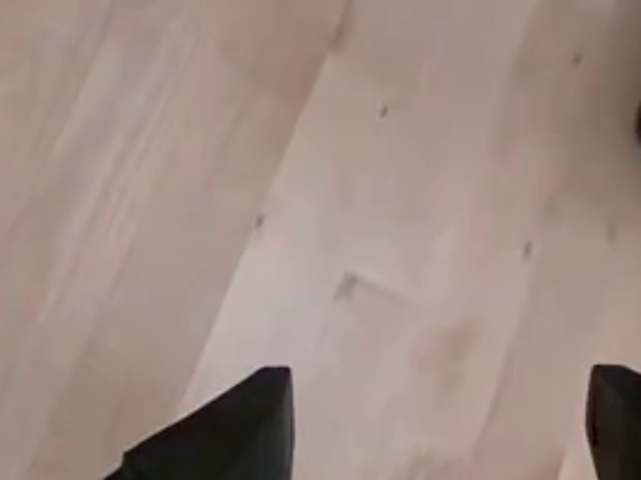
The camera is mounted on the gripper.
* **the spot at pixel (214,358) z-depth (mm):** 349
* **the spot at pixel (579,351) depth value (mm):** 395
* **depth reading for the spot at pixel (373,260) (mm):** 375
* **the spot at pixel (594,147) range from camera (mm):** 419
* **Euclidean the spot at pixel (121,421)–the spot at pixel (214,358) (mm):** 47
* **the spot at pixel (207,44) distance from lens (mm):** 372
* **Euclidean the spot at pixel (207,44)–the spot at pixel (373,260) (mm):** 129
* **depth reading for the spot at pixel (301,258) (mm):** 366
